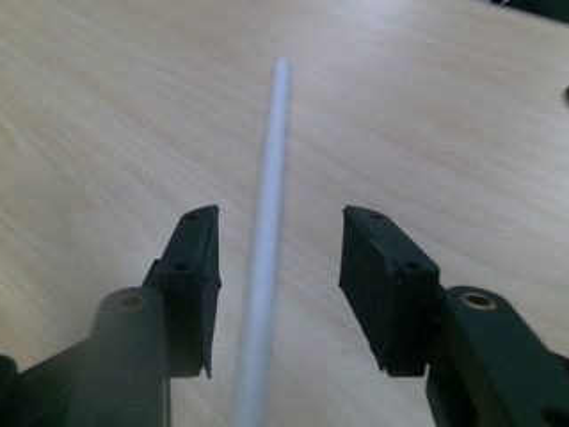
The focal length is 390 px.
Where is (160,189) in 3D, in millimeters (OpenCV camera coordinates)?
(-68, -13, 206)

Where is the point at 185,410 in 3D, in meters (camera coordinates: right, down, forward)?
(-0.038, 0.076, 0.145)

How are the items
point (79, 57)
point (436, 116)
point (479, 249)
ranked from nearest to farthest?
point (479, 249) → point (436, 116) → point (79, 57)

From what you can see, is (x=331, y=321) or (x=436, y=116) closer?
(x=331, y=321)

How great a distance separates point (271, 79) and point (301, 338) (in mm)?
180

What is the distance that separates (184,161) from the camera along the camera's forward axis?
21.9 cm

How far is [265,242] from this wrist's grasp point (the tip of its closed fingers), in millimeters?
78

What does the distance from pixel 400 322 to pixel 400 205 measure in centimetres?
13.9

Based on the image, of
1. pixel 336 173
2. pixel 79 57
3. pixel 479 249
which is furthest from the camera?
pixel 79 57

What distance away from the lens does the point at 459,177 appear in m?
0.220

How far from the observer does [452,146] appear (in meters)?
0.234

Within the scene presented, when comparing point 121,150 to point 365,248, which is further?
point 121,150

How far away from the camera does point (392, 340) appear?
0.251ft

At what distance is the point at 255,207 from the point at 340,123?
83 millimetres

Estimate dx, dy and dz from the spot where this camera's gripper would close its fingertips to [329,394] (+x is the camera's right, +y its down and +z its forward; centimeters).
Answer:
(1.9, 6.4, 4.0)

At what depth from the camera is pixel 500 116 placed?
0.251 metres

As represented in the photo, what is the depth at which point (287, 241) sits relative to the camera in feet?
0.628

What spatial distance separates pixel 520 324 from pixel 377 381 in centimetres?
10.4

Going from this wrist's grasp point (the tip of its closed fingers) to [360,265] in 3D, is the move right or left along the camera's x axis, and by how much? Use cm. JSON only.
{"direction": "right", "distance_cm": 1.9}

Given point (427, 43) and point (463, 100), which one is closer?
point (463, 100)

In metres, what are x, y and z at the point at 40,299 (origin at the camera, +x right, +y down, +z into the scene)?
(-0.111, 0.039, 0.166)

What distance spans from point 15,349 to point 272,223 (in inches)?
5.02

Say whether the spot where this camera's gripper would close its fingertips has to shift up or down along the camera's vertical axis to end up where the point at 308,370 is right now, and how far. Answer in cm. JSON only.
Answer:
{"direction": "down", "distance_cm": 5.7}

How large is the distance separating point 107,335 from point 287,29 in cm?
29.9

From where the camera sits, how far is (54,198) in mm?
199

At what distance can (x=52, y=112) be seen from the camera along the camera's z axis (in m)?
0.240

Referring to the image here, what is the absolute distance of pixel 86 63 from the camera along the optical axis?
0.273m
